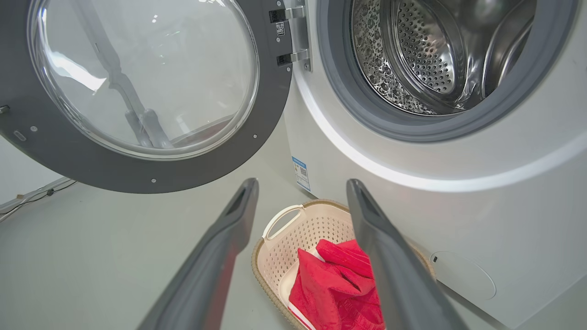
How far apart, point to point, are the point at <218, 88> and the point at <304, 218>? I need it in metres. About 0.322 metres
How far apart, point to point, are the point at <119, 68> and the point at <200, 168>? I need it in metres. About 0.199 metres
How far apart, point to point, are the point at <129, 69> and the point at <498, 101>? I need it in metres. About 0.470 metres
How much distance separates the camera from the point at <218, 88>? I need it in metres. About 0.378 metres
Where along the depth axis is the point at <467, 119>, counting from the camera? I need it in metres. About 0.282 metres
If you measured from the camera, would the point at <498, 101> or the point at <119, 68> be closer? The point at <498, 101>
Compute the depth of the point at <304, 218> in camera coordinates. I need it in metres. About 0.510 metres
